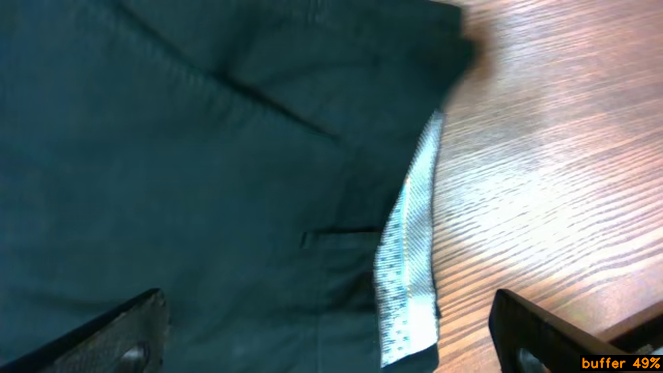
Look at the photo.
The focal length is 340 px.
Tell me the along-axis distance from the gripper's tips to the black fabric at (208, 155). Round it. about 11cm
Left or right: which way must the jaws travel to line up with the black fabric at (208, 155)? left
